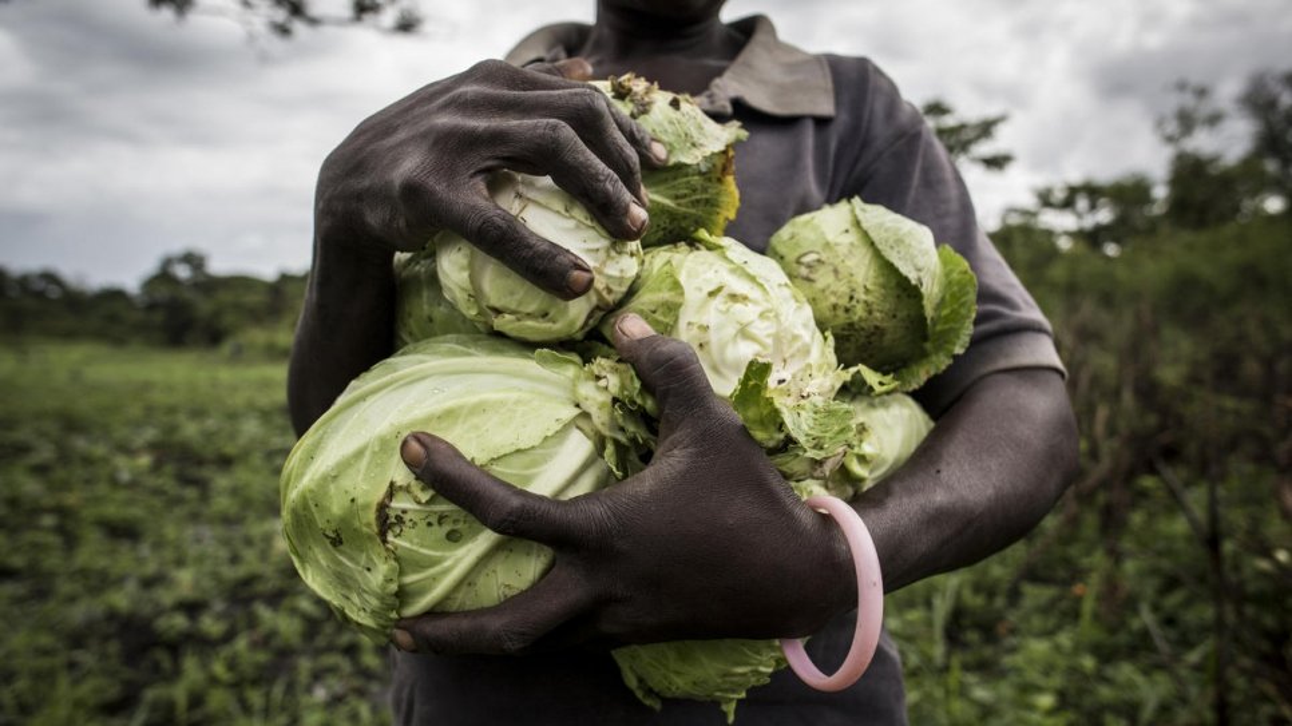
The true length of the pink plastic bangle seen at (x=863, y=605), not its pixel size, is 7.0 centimetres.
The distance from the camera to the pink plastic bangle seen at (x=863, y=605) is 39.7 centimetres.
